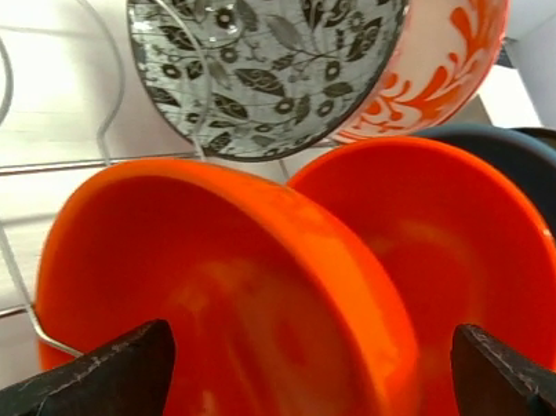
the grey floral bowl @ (294,21) sideways distance from gripper (inches) ... 0.4 left
end effector tip to the plain orange-red bowl @ (291,411) distance (inches) ... 0.9
the grey floral bowl @ (294,21) depth along approach from fingertips (inches) ... 5.9
